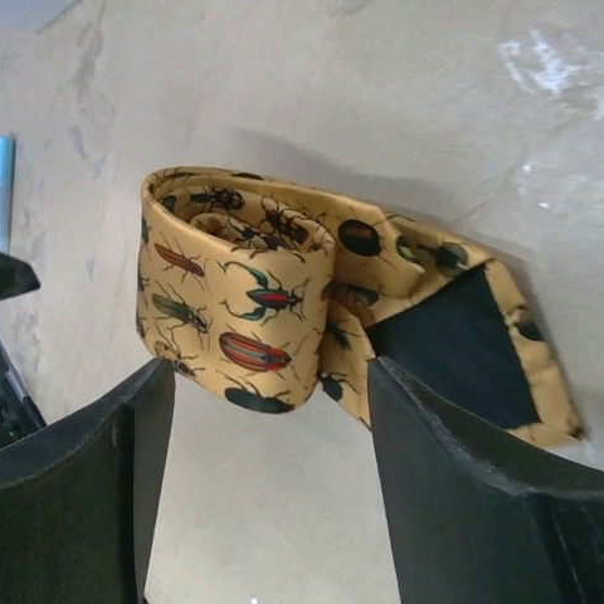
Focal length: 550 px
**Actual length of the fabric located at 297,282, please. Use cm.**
14.1

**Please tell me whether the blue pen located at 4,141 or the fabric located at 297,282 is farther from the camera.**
blue pen

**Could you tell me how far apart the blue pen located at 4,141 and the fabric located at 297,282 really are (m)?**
0.458

